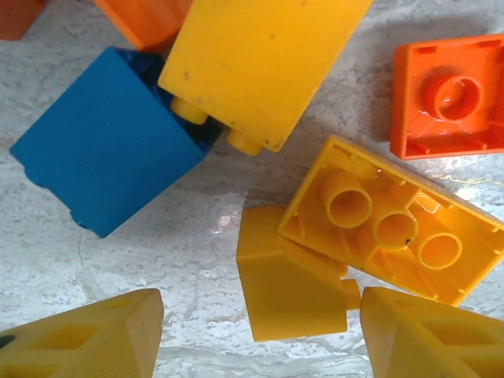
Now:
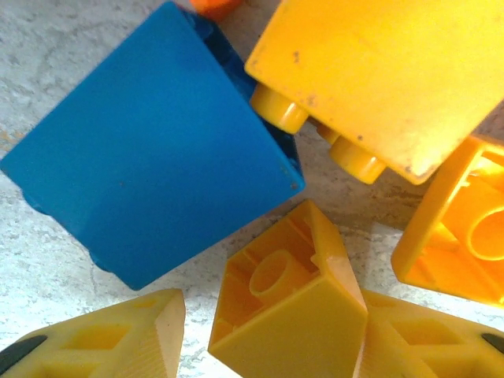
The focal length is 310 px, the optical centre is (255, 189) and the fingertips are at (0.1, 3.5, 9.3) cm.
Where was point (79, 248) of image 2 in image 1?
[69, 228]
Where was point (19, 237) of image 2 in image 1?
[21, 221]
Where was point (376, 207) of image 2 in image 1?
[292, 185]
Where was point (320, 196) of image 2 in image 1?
[248, 178]
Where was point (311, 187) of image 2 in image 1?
[240, 170]
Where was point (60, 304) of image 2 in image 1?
[54, 277]
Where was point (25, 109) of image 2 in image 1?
[27, 120]
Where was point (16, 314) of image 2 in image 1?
[19, 288]
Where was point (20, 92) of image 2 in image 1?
[23, 108]
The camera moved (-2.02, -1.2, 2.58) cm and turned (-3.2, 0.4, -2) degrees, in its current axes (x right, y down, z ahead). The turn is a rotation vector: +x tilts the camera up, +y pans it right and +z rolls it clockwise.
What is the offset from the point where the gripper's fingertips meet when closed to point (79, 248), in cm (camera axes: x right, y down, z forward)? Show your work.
Same point in image 1: (69, 228)
Lens distortion: small
With the camera's turn undone = (69, 228) rotated by (3.2, -0.4, 2) degrees = (66, 204)
Disparity in y = 204 - 248 = -44 px
Pixels from centre = 204 - 189 = 15 px
Depth = (focal length * move down - pixels from centre * move ahead) / disparity = (310 * (-1.2) - 15 * 2.58) / (-44) = (-372 - 38.7) / (-44) = -410.7 / (-44) = 9.3 cm
Right of the camera = (x - centre x) * depth / focal length = (79 - 255) * 9.3 / 310 = -5.3 cm
Down from the camera = (y - centre y) * depth / focal length = (248 - 189) * 9.3 / 310 = 1.8 cm
Offset = (right, down, depth) - fingertips = (-5.3, 1.8, 9.3) - (0.1, 3.5, 9.3) = (-5.4, -1.7, 0.0) cm
If I closed now, would that point be between the fingertips? no
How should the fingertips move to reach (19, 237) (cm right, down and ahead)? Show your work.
Same point in image 1: (21, 221)
Lens distortion: small
With the camera's turn undone = (21, 221) rotated by (3.2, -0.4, 2) degrees = (18, 195)
Disparity in y = 195 - 237 = -42 px
Pixels from centre = 195 - 189 = 6 px
Depth = (focal length * move down - pixels from centre * move ahead) / disparity = (310 * (-1.2) - 6 * 2.58) / (-42) = (-372 - 15.48) / (-42) = -387.48 / (-42) = 9.2 cm
Right of the camera: about -7.2 cm
Down from the camera: about 1.4 cm
Offset = (right, down, depth) - fingertips = (-7.2, 1.4, 9.2) - (0.1, 3.5, 9.3) = (-7.3, -2.1, -0.1) cm
If I closed now, would that point be between the fingertips? no
